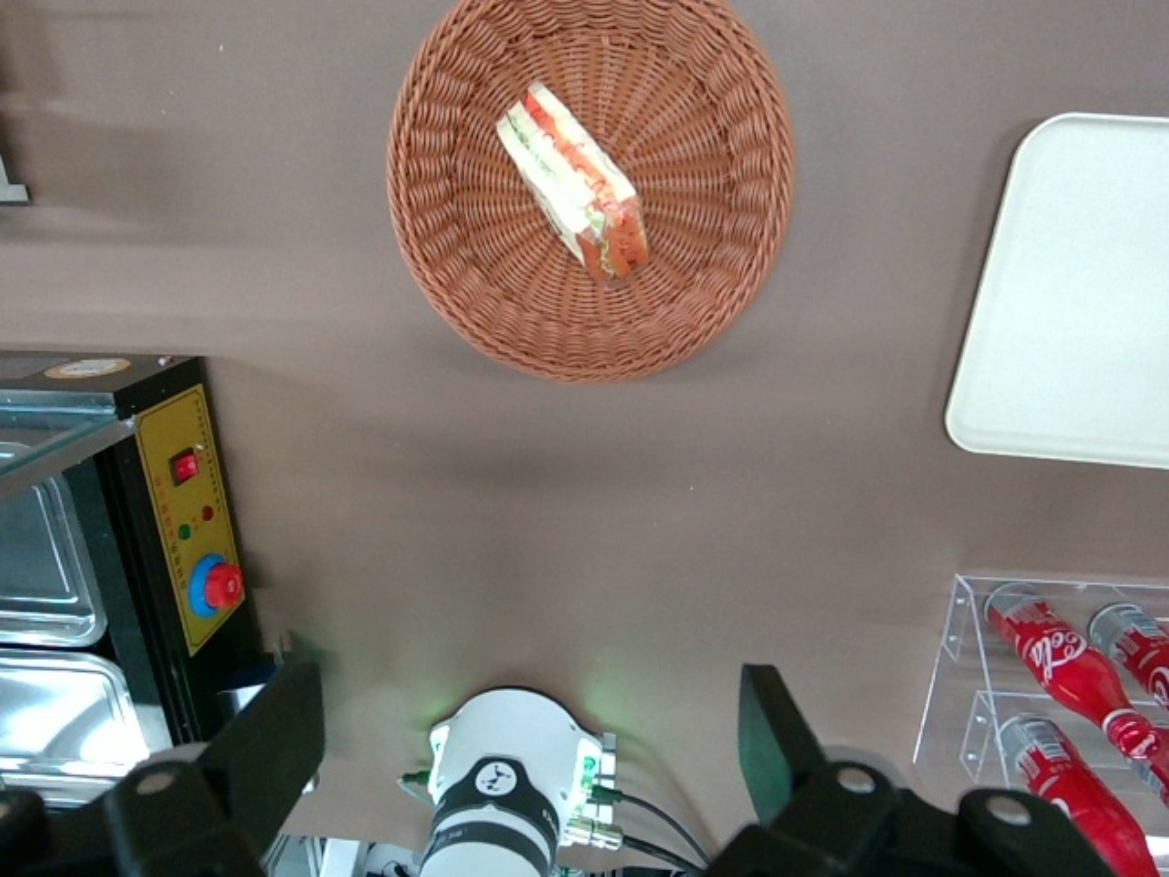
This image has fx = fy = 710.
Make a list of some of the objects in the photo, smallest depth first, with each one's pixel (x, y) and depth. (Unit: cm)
wrapped sandwich: [589, 201]; 45.2 cm
round wicker basket: [680, 94]; 52.6 cm
red cola bottle: [1062, 660]; 56.3 cm
white tray: [1065, 355]; 57.9 cm
red cola bottle: [1036, 748]; 59.0 cm
clear plastic container: [50, 596]; 64.4 cm
clear plastic container: [70, 729]; 69.0 cm
clear acrylic organizer: [979, 682]; 70.4 cm

